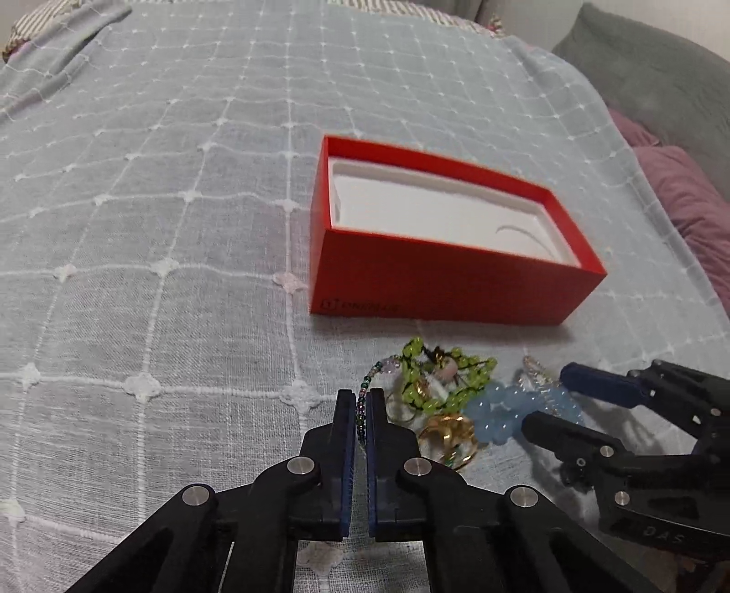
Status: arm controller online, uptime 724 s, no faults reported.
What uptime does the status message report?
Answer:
724 s.
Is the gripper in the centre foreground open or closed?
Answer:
Nearly closed.
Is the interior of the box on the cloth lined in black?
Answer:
No, the interior of the box is white.
How far does the checked bedspread at pixel 159,227 lie from the point of view of this shot (centimetres)? Roughly is fine. Format: JSON
Answer:
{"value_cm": 16}
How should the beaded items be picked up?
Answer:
Gently, without pulling the strands.
how far away is point 246,172 from the camera in this shot
In centimetres, please. Roughly is fine. Format: JSON
Answer:
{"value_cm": 21}
I want the one farther from the camera, the open red box at pixel 447,283 or point 232,134. Format: JSON
Answer:
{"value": "point 232,134"}
